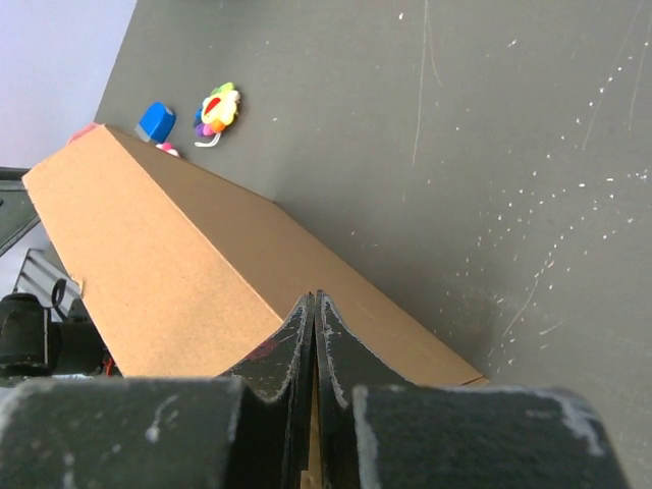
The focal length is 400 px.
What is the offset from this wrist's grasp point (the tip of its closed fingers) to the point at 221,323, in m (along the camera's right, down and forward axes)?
(-0.039, 0.011, 0.014)

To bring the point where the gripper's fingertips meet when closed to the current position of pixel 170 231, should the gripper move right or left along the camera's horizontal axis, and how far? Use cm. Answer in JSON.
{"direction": "left", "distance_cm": 7.3}

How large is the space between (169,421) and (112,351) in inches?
6.40

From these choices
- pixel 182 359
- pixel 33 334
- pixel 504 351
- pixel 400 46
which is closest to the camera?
pixel 182 359

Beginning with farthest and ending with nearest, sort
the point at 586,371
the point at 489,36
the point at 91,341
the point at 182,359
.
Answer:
the point at 91,341
the point at 489,36
the point at 586,371
the point at 182,359

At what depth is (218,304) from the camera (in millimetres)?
168

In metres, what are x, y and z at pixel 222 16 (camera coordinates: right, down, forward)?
(-0.137, -0.307, 0.524)

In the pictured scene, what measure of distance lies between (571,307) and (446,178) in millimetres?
129

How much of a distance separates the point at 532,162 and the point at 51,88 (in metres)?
0.709

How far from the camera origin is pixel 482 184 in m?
0.303

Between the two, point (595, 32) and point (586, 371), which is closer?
point (586, 371)

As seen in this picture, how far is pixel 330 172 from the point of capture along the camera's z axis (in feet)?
1.252

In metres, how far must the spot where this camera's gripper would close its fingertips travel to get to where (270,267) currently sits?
0.066

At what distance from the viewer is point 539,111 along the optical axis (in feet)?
0.956

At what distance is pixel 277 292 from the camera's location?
0.596ft

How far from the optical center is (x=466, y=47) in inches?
13.08

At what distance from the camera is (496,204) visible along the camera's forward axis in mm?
295

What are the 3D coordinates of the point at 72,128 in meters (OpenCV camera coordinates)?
(-0.431, -0.203, 0.671)

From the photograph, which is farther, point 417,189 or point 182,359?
point 417,189

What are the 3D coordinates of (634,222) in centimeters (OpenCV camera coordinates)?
(19.4, -1.6, 24.9)

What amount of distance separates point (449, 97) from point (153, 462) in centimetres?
35.3

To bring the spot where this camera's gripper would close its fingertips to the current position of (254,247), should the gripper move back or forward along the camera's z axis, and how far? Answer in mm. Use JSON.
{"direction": "forward", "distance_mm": 76}

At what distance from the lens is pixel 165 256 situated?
18.9 cm

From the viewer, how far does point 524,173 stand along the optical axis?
0.289 metres

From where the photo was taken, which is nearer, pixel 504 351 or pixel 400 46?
pixel 504 351

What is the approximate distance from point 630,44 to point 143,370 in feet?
1.167

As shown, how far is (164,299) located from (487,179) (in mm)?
243
